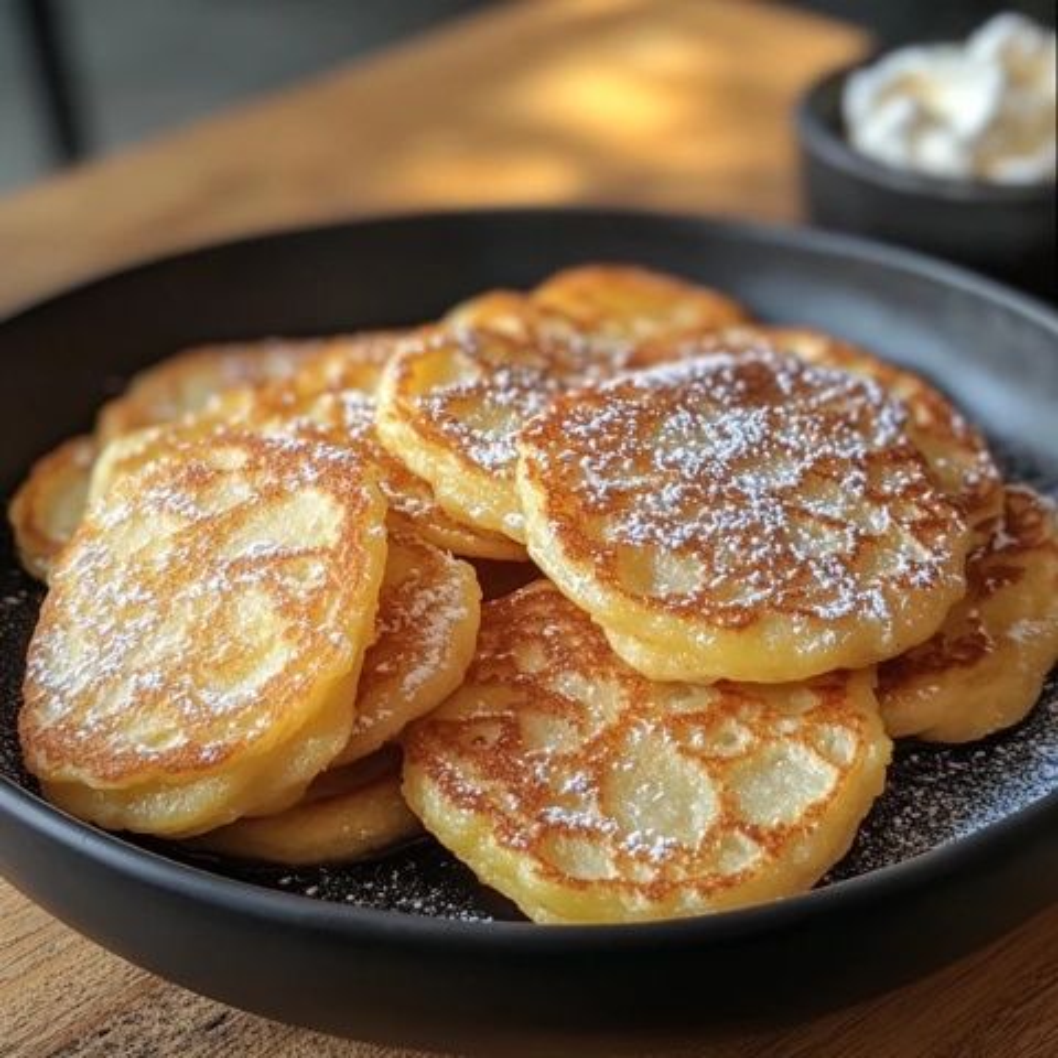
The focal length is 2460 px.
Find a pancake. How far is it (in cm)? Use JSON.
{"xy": [638, 776], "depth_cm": 41.4}
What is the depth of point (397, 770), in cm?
42.5
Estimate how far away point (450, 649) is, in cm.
41.9
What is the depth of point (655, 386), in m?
0.469
